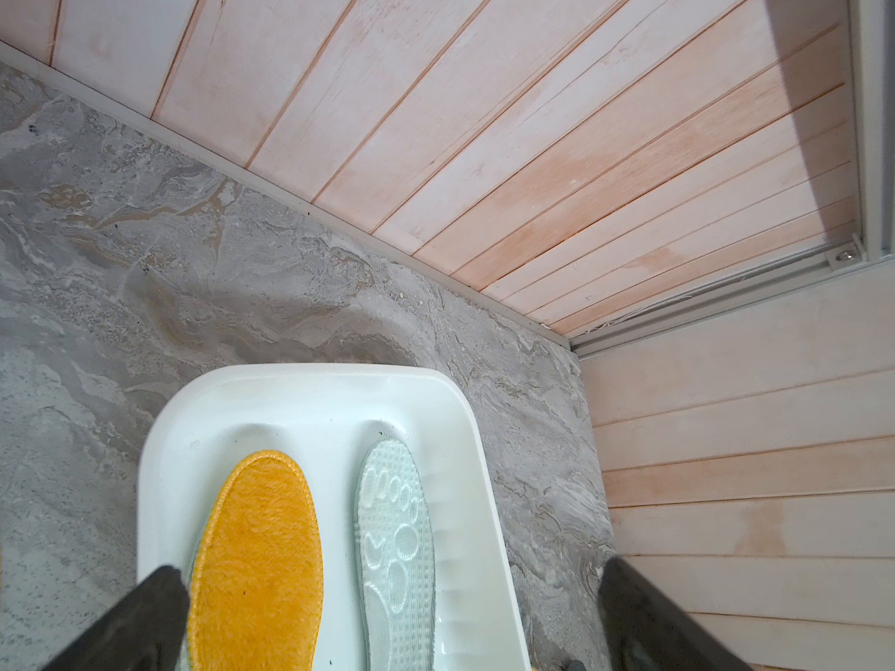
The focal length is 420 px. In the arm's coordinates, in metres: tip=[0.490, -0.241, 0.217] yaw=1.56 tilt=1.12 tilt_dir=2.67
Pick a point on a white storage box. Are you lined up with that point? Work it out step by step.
White storage box: pixel (298, 384)
Spot straight below the gripper: (150, 576)
Offset right in the picture ≈ 0.042 m
Offset up in the picture ≈ 0.096 m
Picture right, in the arm's axes = (cos(yaw), sin(yaw)) = (cos(1.56), sin(1.56)) = (0.011, 1.000)
Picture up, in the arm's axes = (-sin(yaw), cos(yaw)) = (-1.000, 0.011)
Move = offset right * picture right + offset up * picture up = 0.042 * (0.011, 1.000) + 0.096 * (-1.000, 0.011) = (-0.096, 0.043) m
New position = tip + move = (0.490, -0.241) + (-0.096, 0.043) = (0.394, -0.198) m
Length of the move = sqrt((-0.096)^2 + 0.043^2) = 0.105 m
Lined up (within 0.02 m)? 0.105 >= 0.02, so no
